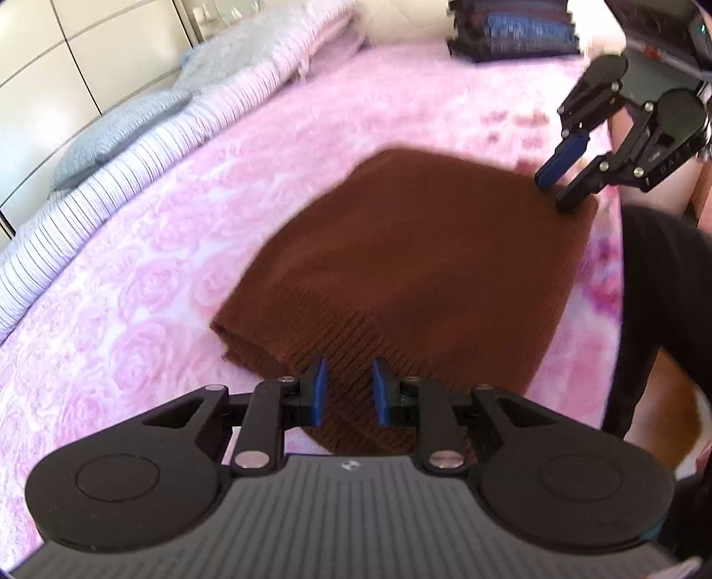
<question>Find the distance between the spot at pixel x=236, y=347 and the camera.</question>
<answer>Around 22.0cm.</answer>
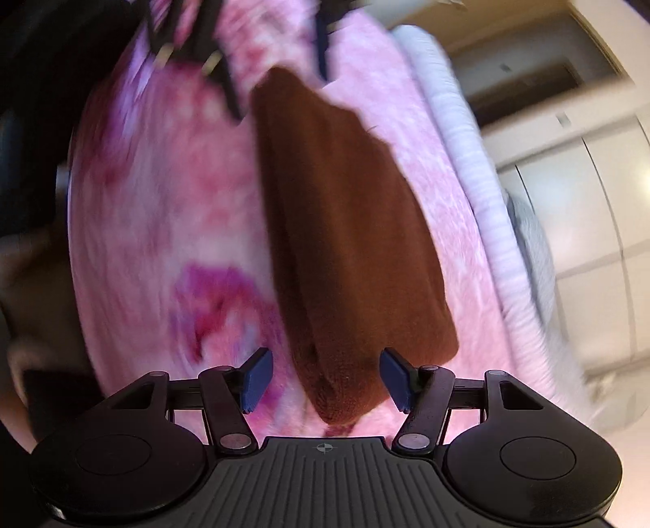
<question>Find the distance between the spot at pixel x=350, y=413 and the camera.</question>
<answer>Around 16.7cm.</answer>
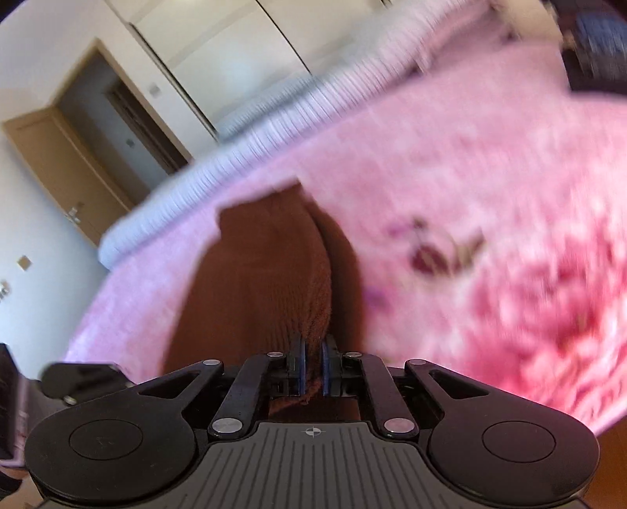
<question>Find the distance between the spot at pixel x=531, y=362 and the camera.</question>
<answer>Around 13.3cm.</answer>
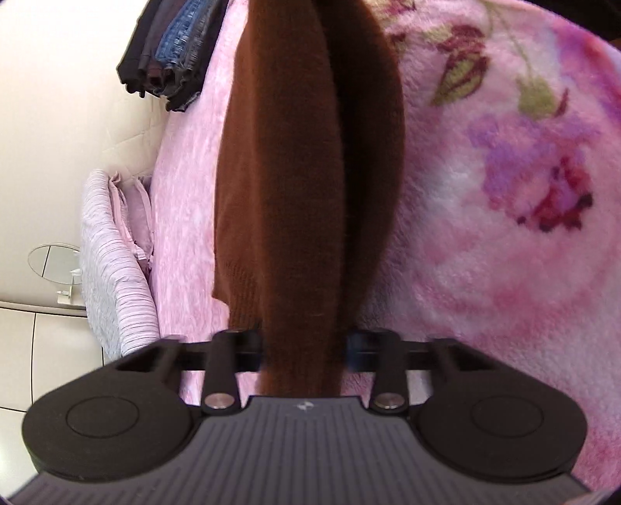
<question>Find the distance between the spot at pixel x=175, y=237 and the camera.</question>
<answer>Around 57.8cm.</answer>
